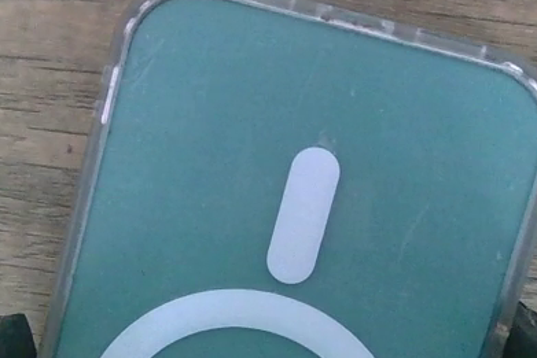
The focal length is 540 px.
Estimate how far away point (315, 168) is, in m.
0.084
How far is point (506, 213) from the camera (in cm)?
8.2
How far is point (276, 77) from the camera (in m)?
0.083
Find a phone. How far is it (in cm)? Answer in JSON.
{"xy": [315, 188], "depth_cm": 8.4}
